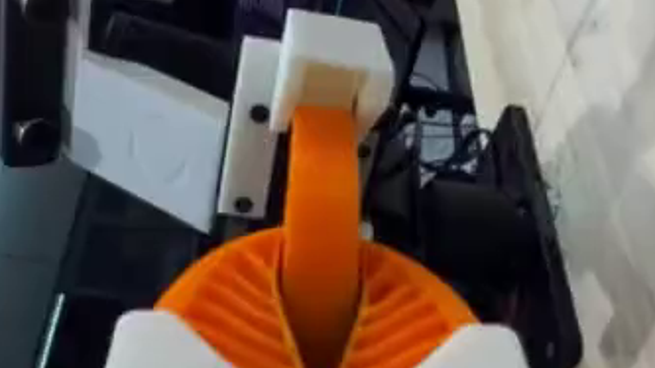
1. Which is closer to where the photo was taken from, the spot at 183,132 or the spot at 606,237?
spot at 183,132
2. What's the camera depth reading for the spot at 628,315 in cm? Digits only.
33.8
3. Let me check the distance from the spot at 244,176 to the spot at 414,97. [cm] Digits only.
88.3
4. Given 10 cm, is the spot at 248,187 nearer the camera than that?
No.
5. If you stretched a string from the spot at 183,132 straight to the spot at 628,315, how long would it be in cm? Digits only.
22.1
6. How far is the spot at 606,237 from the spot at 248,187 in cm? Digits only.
19.5
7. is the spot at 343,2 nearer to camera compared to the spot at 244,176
No.
